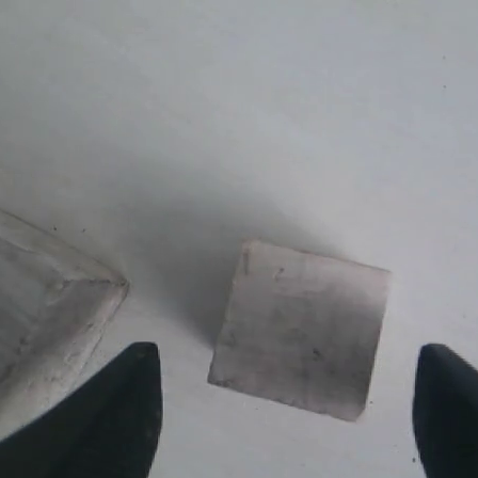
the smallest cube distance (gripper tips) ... 16 millimetres
